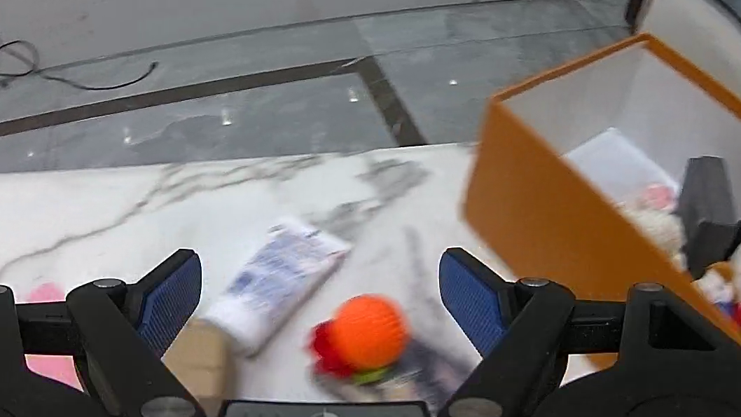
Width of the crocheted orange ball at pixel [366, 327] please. About 0.040 m, judging by the image.
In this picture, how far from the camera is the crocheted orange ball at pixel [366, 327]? Somewhere near 0.269 m.
